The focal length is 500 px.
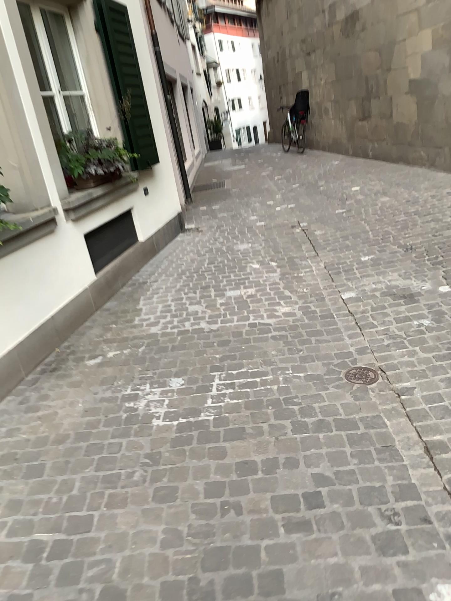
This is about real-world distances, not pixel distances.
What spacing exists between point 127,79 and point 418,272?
129 inches

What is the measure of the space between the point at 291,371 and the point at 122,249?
2491 mm

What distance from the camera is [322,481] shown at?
6.39 feet

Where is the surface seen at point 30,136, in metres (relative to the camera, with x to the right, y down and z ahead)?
(-1.30, -1.08, 3.29)

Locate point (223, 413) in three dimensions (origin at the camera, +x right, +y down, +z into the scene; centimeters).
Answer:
(-2, 57, 245)

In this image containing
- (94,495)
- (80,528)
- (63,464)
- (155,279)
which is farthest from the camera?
(155,279)

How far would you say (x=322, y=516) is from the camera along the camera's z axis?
5.86ft

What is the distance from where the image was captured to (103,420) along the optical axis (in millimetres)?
2506

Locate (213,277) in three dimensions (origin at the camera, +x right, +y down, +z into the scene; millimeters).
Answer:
(-111, -191, 4367)

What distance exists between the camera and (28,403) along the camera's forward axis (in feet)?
8.96

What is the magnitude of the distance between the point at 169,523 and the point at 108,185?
3169 millimetres

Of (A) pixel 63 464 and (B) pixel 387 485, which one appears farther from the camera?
(A) pixel 63 464

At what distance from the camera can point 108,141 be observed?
4.30m

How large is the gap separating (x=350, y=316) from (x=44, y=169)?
7.63ft

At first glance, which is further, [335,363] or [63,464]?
[335,363]

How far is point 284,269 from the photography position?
4.32 metres

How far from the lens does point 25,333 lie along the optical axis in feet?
10.2

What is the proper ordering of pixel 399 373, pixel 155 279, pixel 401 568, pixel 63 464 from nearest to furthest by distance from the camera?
pixel 401 568 → pixel 63 464 → pixel 399 373 → pixel 155 279

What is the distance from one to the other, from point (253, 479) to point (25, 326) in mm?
1850

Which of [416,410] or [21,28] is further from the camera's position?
[21,28]

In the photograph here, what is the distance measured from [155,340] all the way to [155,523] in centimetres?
159

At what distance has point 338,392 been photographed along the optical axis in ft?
8.22

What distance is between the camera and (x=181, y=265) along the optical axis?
4.81m
